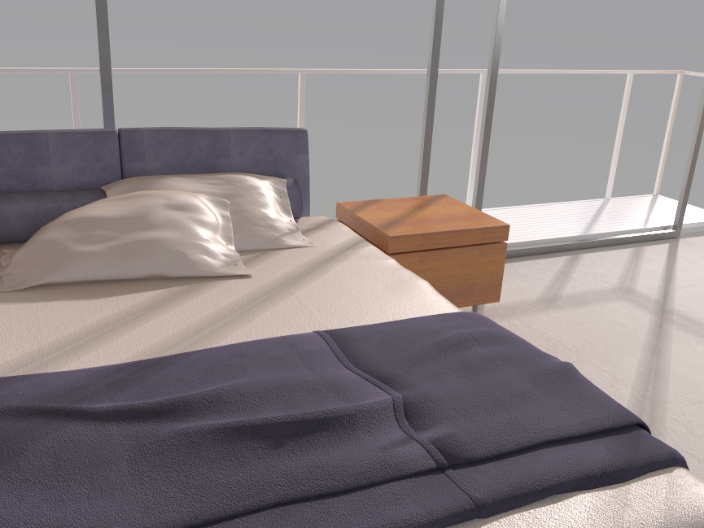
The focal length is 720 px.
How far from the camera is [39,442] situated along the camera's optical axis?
1.50m

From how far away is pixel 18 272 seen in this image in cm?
239

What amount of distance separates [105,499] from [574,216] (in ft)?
15.1

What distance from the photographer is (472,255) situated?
3299mm

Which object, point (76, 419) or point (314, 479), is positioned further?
point (76, 419)

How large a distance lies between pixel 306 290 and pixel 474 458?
1050 mm

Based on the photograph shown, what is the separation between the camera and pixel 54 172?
9.40 ft

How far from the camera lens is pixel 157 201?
8.65 feet

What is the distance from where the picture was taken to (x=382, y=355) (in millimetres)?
1979

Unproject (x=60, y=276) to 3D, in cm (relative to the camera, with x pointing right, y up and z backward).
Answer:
(-96, -4, -235)

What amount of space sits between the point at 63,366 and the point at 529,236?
11.7 ft

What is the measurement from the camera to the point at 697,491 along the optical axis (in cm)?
154

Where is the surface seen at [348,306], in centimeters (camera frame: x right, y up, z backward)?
(-1, -14, -234)

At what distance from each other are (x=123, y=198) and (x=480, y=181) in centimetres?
235

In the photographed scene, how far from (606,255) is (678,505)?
11.4 ft

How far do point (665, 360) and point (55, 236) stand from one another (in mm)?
2692

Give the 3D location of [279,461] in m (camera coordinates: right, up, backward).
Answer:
(-0.15, -0.41, -1.49)

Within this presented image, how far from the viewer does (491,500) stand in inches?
56.2

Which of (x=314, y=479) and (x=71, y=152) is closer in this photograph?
(x=314, y=479)

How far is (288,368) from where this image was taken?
6.17 feet

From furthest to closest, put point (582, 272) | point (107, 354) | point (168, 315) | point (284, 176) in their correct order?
1. point (582, 272)
2. point (284, 176)
3. point (168, 315)
4. point (107, 354)

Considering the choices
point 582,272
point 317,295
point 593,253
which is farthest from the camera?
point 593,253

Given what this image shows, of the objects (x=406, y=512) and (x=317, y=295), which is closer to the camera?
(x=406, y=512)
